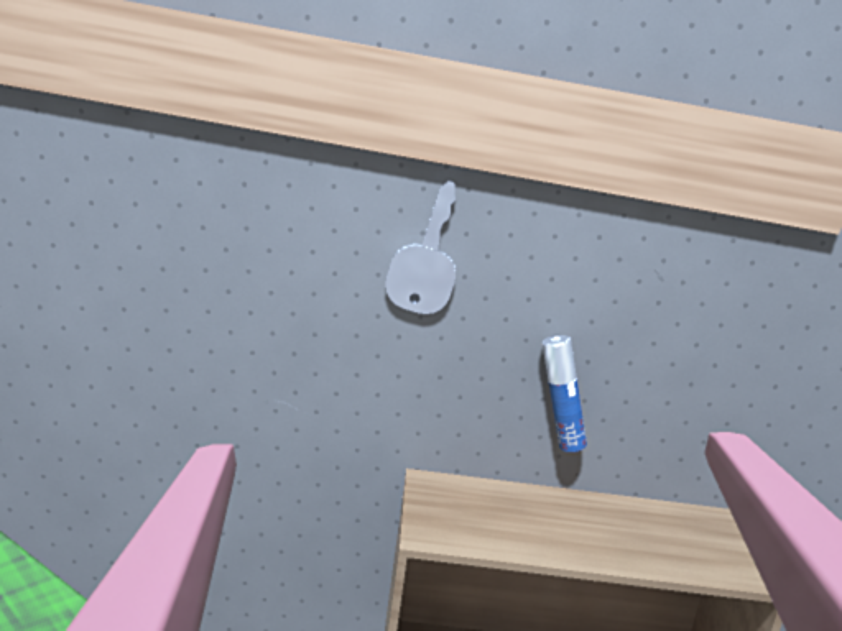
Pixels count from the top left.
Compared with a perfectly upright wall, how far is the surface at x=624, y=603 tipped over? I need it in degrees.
~90°
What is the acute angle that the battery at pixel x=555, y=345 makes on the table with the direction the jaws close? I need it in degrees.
~79°
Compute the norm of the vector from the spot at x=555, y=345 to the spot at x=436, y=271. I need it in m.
~0.050 meters
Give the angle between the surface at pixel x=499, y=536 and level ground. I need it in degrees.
~90°
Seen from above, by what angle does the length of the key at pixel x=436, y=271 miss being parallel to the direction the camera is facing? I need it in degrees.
~13°
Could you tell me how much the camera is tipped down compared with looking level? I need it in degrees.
~73°
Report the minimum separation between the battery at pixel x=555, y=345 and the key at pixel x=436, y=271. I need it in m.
~0.038 meters
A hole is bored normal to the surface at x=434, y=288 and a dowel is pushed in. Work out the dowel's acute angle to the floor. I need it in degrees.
~90°
